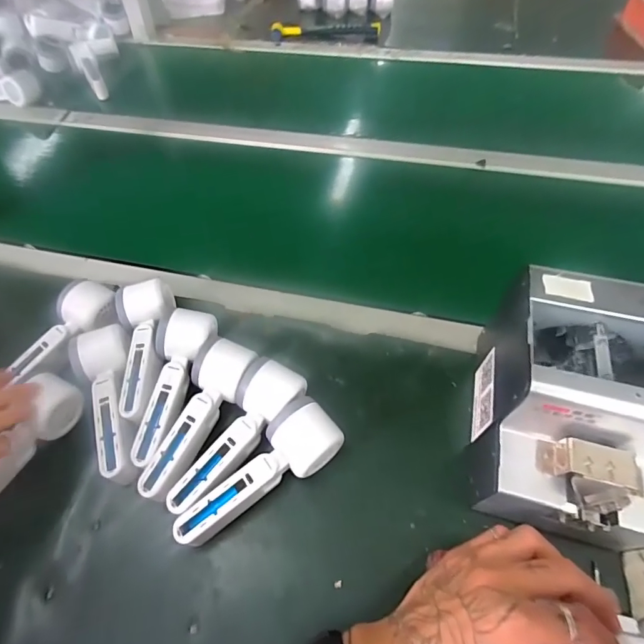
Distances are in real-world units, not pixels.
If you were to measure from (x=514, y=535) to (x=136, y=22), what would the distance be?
1153 mm

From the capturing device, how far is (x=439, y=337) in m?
0.51

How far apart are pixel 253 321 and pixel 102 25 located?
868 millimetres

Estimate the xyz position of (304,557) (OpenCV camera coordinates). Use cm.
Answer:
(-1.8, 20.6, 39.2)

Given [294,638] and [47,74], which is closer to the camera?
[294,638]

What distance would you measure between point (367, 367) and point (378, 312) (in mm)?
73

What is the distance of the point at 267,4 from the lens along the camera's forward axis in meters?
1.01

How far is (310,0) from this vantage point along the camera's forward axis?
3.308 feet

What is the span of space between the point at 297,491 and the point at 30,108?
2.880 feet

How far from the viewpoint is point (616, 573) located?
0.39 meters

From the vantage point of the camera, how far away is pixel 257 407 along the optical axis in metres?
0.42

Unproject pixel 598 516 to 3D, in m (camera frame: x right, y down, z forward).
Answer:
(0.204, 0.145, 0.351)

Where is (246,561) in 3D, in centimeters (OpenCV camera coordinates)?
(-7.0, 21.2, 39.0)

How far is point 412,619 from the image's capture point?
0.31 metres

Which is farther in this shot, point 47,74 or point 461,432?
point 47,74

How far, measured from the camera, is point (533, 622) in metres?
0.27

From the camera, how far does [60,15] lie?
86.5 cm

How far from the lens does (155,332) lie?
447mm

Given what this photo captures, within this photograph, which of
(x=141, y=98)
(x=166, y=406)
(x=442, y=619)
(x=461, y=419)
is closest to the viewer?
(x=442, y=619)

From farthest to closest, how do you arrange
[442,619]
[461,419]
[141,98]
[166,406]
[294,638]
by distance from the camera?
1. [141,98]
2. [461,419]
3. [166,406]
4. [294,638]
5. [442,619]

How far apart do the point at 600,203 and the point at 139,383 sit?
700 mm

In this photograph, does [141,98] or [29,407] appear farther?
[141,98]

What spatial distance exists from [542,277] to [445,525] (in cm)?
23.5
